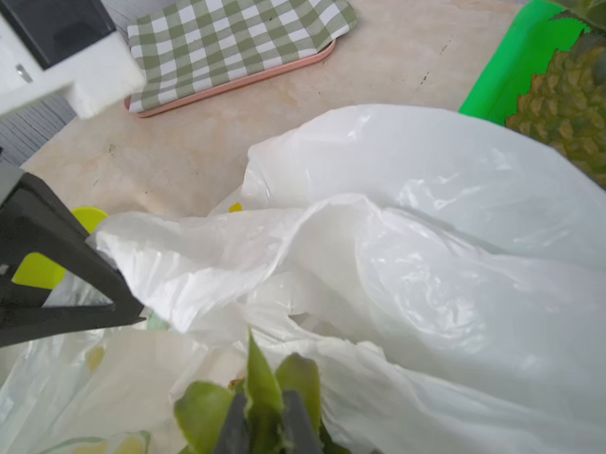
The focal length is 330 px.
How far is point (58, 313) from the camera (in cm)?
14.5
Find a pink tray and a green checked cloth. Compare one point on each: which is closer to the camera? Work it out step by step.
Pink tray: at (319, 56), depth ≈ 41.8 cm
Green checked cloth: at (272, 15), depth ≈ 47.9 cm
Comparison: 41.8 < 47.9
Closer: pink tray
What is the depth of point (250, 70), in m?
0.424
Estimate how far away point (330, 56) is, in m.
0.425
